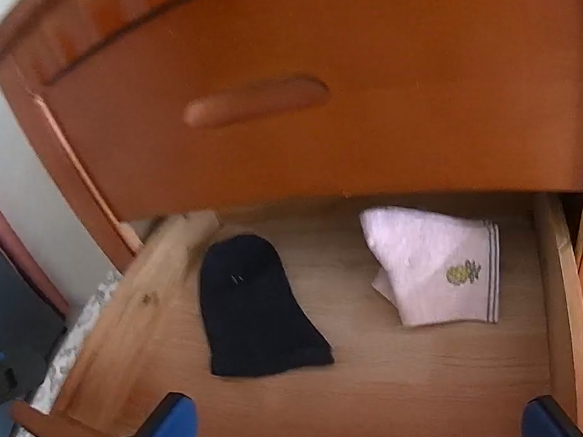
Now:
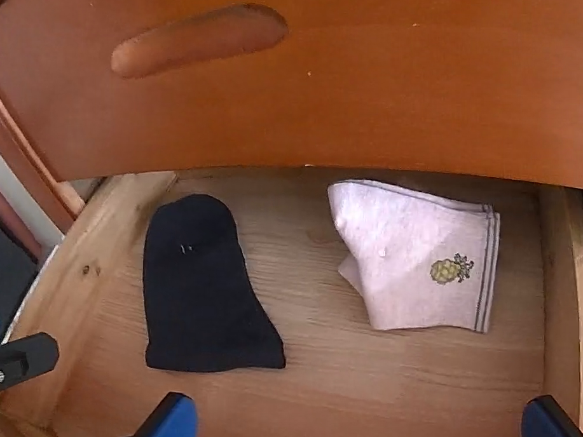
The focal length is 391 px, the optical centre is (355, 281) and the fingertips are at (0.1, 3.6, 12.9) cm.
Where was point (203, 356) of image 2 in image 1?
[260, 363]
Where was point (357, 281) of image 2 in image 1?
[388, 290]
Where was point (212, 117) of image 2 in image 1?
[270, 160]
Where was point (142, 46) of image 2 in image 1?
[210, 105]
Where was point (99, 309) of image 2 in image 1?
[157, 334]
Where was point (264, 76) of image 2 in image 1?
[311, 127]
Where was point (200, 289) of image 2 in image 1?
[254, 309]
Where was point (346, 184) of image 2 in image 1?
[375, 211]
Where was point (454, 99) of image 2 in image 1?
[450, 134]
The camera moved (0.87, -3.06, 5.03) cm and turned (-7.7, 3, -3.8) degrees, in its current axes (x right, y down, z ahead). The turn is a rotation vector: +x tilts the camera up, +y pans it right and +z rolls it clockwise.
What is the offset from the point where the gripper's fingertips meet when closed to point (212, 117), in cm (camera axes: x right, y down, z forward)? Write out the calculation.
Match in image 1: (270, 160)
Lens distortion: too large to triangulate
Estimated depth ≈ 16.2 cm
Right of the camera ≈ -6.7 cm
Down from the camera ≈ -7.7 cm
Offset = (right, down, depth) - fingertips = (-6.7, -7.7, 16.2) - (0.1, 3.6, 12.9) = (-6.8, -11.3, 3.3) cm
Between the fingers? no
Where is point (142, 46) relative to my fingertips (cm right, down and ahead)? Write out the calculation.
Match in image 1: (210, 105)
Lens distortion: too large to triangulate
Estimated depth ≈ 13.2 cm
Right of the camera ≈ -9.5 cm
Down from the camera ≈ -10.5 cm
Offset = (right, down, depth) - fingertips = (-9.5, -10.5, 13.2) - (0.1, 3.6, 12.9) = (-9.6, -14.1, 0.3) cm
Between the fingers? no
